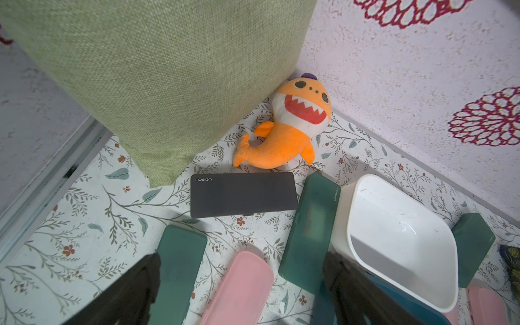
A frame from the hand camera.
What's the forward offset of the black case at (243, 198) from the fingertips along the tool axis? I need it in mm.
The black case at (243, 198): 191 millimeters.
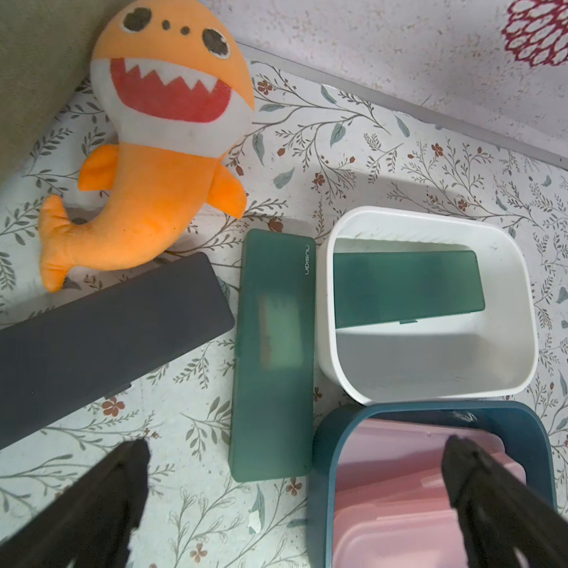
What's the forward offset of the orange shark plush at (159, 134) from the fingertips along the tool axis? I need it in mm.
The orange shark plush at (159, 134): 178 millimeters.
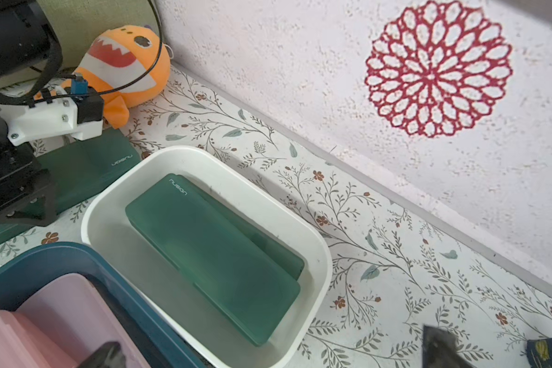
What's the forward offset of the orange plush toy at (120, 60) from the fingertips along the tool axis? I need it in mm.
The orange plush toy at (120, 60): 390 millimeters.
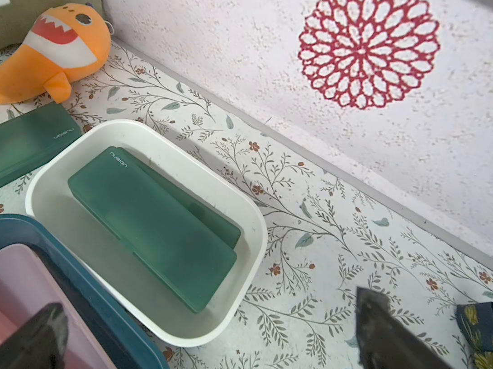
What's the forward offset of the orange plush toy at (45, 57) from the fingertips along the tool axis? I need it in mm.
The orange plush toy at (45, 57): 377 millimeters.
